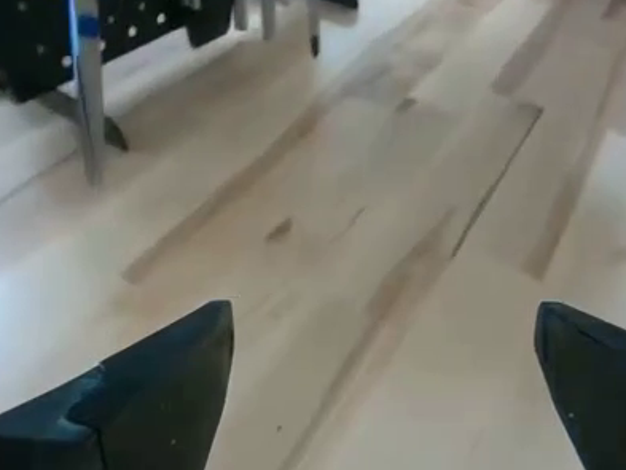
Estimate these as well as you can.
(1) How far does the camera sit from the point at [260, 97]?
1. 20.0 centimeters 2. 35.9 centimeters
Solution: 2
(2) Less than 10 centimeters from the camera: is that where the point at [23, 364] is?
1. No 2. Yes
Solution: 1
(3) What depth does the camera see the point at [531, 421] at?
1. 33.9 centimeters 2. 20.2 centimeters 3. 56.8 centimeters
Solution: 2
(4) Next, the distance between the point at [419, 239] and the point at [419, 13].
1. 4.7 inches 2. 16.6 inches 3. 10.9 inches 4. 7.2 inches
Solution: 3
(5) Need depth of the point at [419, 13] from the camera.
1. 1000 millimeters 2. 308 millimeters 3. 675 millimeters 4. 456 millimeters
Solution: 4
